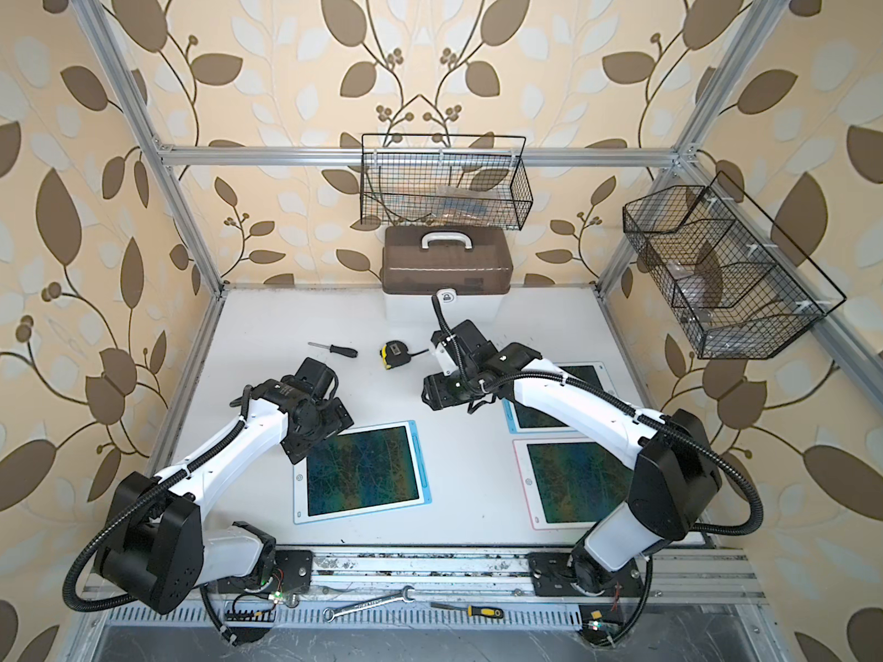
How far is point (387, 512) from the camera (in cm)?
83.9
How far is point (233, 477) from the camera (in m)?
0.504
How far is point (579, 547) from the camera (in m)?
0.663
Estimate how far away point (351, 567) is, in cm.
77.0
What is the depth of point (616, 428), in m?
0.483
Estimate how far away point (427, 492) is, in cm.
85.5
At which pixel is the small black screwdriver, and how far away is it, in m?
(334, 349), 1.073 m
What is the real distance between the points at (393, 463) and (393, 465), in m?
0.008
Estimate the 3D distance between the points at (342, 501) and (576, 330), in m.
0.784
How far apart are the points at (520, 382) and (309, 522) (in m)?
0.531
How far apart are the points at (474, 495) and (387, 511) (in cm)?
18.6
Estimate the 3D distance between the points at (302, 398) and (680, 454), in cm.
50.0
